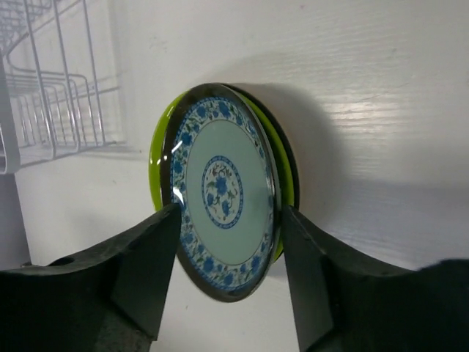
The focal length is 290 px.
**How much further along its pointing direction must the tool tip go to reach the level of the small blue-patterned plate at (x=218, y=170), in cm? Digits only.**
4.5

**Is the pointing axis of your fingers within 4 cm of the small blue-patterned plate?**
yes

